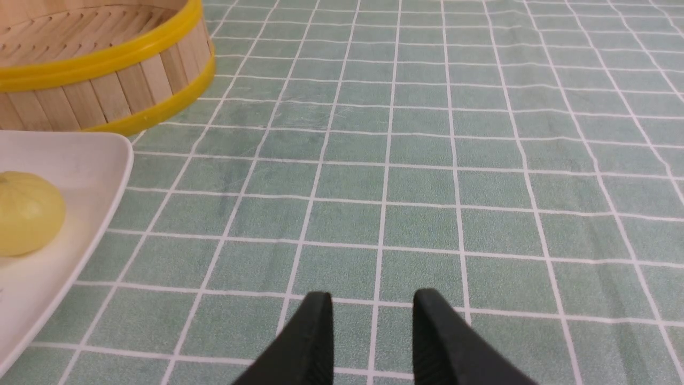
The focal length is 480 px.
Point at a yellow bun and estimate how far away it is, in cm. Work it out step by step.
Position in the image: (26, 213)
Edge pixels: (33, 174), (33, 252)
Size in the image = 252 - 174 = 78 px
Real size ≈ 4.6 cm
Distance = focal length * real size / size in the image = 480 * 4.6 / 78 = 28.3 cm
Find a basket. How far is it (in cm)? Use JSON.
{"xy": [106, 80], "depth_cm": 34.9}
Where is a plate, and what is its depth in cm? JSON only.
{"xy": [106, 176], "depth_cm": 32.4}
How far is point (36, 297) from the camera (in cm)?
26.0
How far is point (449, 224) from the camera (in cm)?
30.2
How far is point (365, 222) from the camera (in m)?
0.31
